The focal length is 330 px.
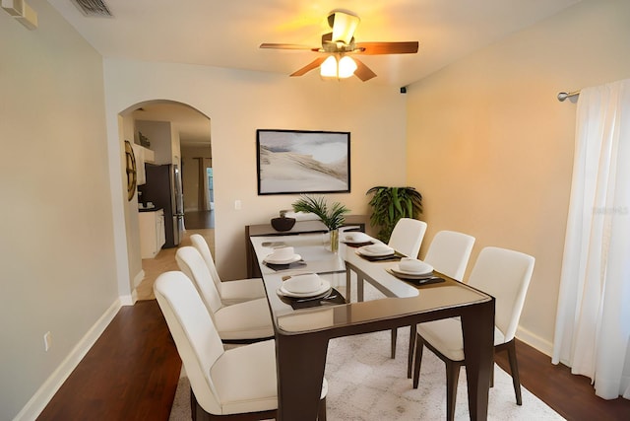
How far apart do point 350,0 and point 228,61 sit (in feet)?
5.72

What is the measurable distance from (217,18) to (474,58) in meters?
2.46

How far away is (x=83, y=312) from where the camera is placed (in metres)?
2.71

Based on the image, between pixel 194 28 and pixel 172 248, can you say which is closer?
pixel 194 28

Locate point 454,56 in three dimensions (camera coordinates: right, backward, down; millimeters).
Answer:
(1448, -3396, -1596)

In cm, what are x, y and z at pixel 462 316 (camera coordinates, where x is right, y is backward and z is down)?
(69, -154, 50)

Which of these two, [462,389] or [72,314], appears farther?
[72,314]

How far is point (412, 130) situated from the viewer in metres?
4.39

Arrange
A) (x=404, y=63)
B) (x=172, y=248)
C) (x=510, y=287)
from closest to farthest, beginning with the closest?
(x=510, y=287) < (x=404, y=63) < (x=172, y=248)

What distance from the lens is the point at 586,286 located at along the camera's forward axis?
7.24 feet

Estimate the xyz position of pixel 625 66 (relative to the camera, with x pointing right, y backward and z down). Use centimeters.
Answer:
(198, -209, -92)

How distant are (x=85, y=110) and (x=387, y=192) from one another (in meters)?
3.35

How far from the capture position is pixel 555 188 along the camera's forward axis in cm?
255

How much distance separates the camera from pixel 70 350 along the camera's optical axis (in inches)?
97.3

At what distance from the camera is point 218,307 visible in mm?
2209

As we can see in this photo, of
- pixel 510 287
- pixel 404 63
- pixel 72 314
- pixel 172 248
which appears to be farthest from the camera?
pixel 172 248

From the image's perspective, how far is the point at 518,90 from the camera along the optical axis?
9.21 feet

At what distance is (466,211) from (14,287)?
3.73m

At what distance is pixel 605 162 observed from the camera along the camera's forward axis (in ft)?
6.92

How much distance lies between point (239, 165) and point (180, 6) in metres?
1.81

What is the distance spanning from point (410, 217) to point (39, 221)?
12.1 feet

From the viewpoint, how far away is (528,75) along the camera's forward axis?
8.92 ft
